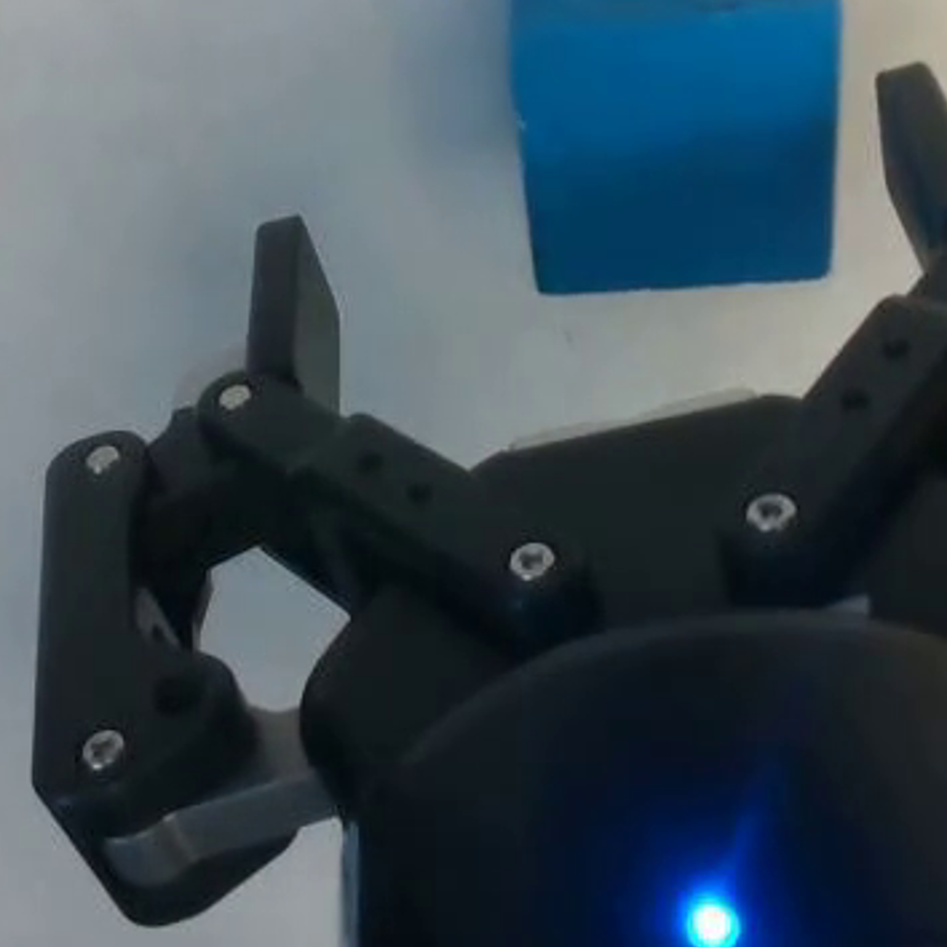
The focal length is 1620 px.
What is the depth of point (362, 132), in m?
0.31
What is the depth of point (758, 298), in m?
0.33
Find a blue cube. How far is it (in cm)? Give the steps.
Location: (675, 78)
Opposite edges: (513, 91), (838, 70)
Size in pixels = sqrt((838 - 513)^2 + (91 - 70)^2) = 326 px
True size ≈ 4.8 cm
Depth = focal length * true size / size in pixels = 1620 * 4.8 / 326 = 23.9 cm
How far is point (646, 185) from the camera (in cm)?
25.3
